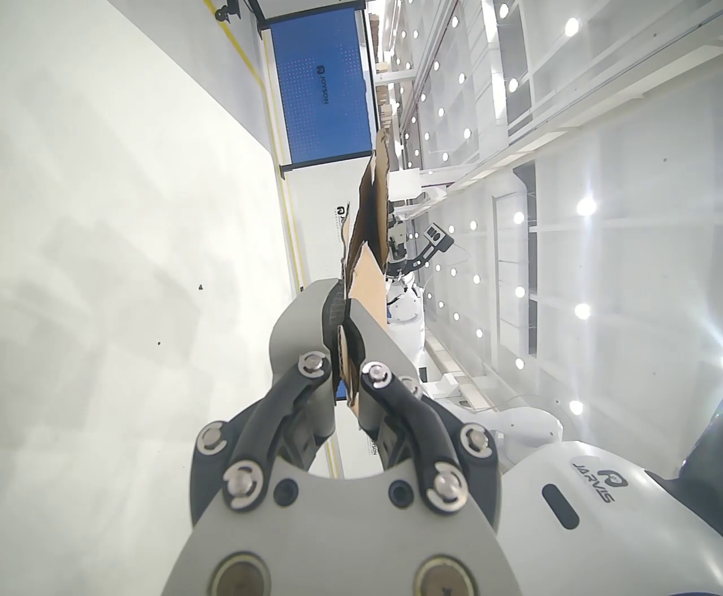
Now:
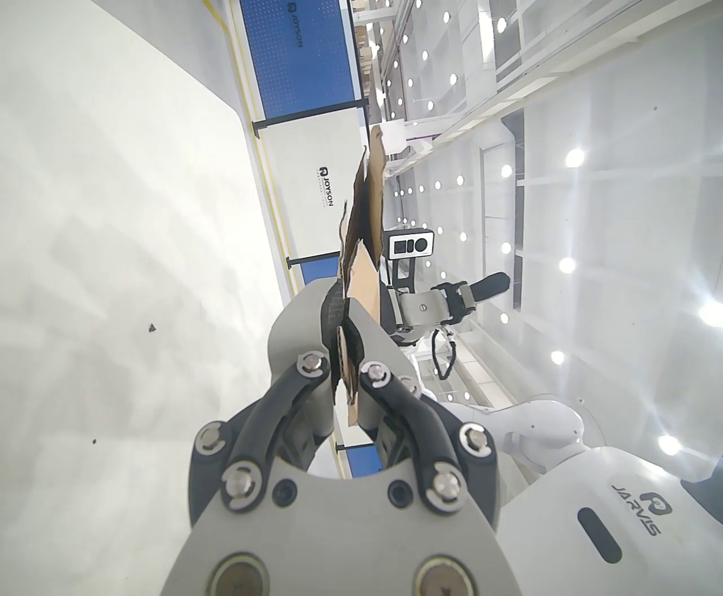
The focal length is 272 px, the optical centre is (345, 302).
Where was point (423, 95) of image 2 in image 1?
[438, 147]
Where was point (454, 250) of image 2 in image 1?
[467, 292]
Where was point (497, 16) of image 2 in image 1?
[509, 77]
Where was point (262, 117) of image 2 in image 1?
[288, 162]
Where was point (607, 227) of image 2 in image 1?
[620, 272]
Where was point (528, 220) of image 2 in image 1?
[541, 264]
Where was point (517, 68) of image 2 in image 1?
[528, 123]
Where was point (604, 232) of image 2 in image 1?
[617, 278]
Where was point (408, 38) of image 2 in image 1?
[426, 96]
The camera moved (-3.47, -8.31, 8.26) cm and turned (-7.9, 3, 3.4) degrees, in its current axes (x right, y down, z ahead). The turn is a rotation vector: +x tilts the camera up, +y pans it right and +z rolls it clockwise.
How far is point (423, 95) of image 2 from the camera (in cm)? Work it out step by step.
Same point in image 1: (438, 147)
Lens distortion: too large to triangulate
Depth by eye: about 582.0 cm
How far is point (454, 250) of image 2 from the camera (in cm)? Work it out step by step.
Same point in image 1: (467, 292)
Lens distortion: small
Without the rotation = (467, 292) rotated by (7.9, -3, -3.4) degrees = (450, 248)
Shift in x = 450 - 454 = -4 px, too small to triangulate
Depth by eye: about 669.2 cm
